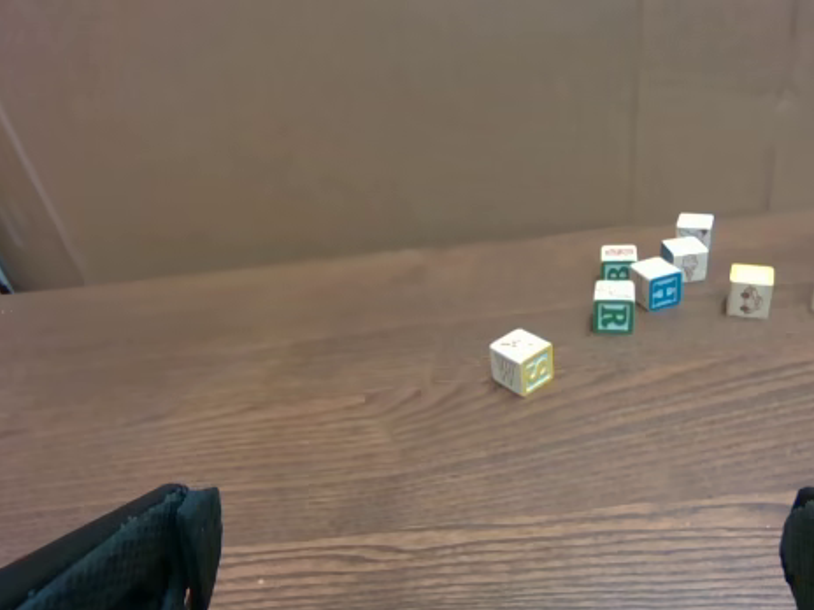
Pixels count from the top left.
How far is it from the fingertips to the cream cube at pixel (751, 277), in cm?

40.0

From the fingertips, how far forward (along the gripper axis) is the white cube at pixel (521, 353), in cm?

25.9

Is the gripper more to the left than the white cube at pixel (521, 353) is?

yes

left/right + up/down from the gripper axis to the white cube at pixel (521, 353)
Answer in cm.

2.8 right, then 11.6 down

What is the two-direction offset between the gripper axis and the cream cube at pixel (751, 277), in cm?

20.7 right, then 9.1 down

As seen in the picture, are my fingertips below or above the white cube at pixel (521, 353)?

below

